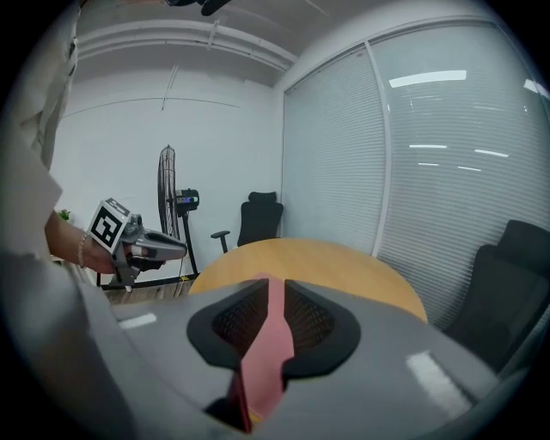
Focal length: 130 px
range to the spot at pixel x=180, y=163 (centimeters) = 110
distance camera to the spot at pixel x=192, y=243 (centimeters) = 134
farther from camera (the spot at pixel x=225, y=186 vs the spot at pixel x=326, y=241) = spot at pixel x=225, y=186
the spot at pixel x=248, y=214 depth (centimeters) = 151
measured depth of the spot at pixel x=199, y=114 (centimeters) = 106
